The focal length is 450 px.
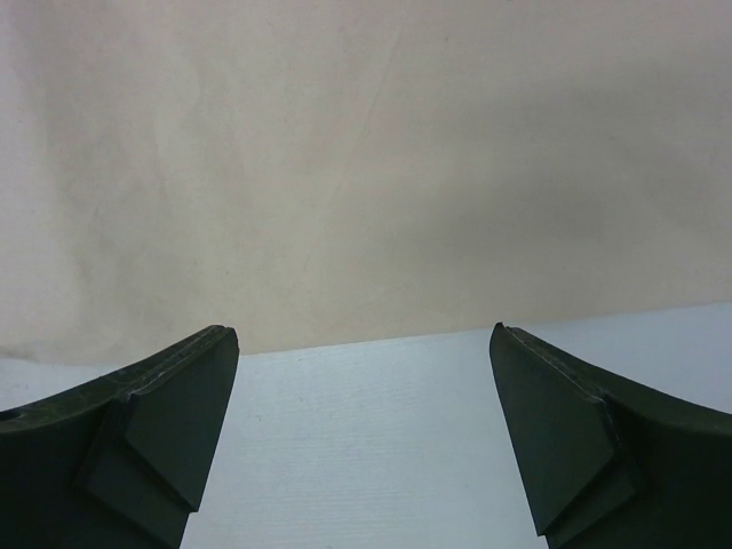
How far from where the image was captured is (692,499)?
0.059m

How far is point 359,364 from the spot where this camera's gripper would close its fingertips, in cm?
17.2

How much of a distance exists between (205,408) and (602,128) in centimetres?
25.0

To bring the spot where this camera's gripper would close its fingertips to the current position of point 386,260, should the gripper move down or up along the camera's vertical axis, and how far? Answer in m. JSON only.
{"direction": "up", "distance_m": 0.027}

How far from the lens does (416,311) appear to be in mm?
299

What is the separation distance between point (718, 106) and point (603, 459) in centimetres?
25.2

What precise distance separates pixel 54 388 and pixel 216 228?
20.2cm

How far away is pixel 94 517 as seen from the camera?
0.073 m

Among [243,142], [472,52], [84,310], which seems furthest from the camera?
[84,310]

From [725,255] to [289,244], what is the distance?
0.265m

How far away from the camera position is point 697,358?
0.285 metres

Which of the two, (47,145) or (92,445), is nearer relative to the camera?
(92,445)

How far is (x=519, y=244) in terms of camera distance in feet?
0.908

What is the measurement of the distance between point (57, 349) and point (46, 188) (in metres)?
0.125

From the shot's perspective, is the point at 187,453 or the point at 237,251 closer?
the point at 187,453

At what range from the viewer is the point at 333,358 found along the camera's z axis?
317 millimetres

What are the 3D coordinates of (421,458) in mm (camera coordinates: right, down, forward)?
(43, 137, 332)

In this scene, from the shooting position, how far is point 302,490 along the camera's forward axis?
1.165 ft

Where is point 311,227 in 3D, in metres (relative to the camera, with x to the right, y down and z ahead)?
(-0.033, -0.029, 0.290)

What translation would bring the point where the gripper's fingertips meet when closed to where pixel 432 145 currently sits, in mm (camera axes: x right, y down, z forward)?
(44, -94, 117)

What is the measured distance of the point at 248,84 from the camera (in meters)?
0.268

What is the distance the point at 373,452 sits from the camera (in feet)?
1.103

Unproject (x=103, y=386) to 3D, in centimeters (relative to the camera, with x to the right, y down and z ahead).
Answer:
(-5.3, 2.3, 9.1)

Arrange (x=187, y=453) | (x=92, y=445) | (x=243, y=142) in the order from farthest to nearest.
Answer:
(x=243, y=142)
(x=187, y=453)
(x=92, y=445)

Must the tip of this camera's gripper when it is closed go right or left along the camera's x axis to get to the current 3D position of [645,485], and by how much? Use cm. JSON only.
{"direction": "right", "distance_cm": 4.6}

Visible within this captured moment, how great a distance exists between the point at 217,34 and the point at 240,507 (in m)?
0.350

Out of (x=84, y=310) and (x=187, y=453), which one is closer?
(x=187, y=453)
